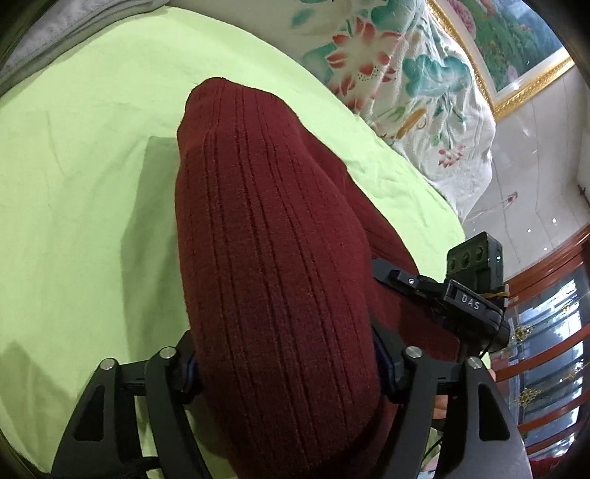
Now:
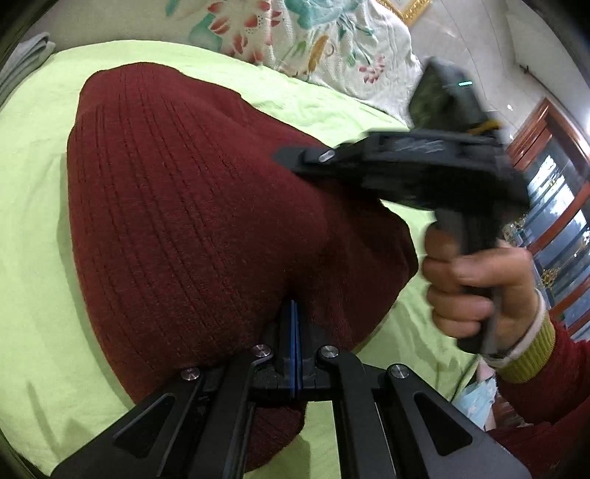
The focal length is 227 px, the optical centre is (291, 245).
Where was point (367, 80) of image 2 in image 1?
[441, 163]
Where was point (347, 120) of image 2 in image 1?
[412, 201]
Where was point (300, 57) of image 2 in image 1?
[394, 121]
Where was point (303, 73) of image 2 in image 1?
[390, 137]
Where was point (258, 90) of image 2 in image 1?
[349, 144]
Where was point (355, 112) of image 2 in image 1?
[421, 193]
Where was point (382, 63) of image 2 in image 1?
[461, 152]
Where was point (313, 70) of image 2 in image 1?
[400, 137]
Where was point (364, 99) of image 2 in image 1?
[432, 180]
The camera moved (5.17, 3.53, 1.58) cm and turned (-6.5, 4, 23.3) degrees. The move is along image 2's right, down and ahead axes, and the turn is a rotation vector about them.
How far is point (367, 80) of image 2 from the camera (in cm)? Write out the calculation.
Same point in image 1: (441, 163)
Lens distortion: too large to triangulate
Depth ≈ 57.5 cm
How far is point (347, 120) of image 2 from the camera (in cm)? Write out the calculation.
Same point in image 1: (412, 201)
Lens distortion: too large to triangulate
Depth ≈ 44.6 cm
